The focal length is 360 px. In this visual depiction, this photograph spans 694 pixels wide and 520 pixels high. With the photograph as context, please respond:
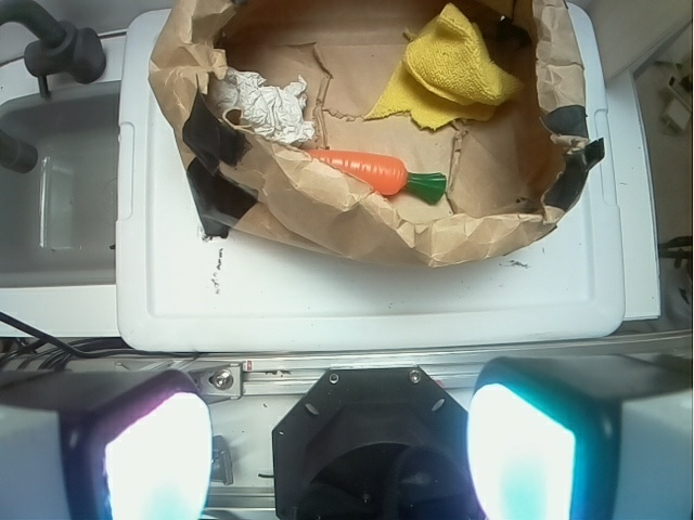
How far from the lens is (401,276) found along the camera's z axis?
28.1 centimetres

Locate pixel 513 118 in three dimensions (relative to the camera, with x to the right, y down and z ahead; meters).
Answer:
(0.147, -0.117, 0.277)

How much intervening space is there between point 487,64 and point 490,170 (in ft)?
0.26

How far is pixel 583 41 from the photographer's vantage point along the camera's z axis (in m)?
0.28

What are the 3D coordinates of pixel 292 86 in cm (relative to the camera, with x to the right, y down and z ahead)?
(-2.9, -13.9, 27.4)

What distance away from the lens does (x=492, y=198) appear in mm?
282

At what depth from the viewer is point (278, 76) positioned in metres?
0.29

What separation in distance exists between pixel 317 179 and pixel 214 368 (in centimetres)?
18.3

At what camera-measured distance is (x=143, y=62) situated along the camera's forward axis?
0.957ft

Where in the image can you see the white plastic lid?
[368, 291]

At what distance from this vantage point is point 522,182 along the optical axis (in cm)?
27.6

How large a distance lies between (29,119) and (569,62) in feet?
1.44

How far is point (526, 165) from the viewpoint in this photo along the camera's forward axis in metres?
0.27

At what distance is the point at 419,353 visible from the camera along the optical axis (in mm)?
282
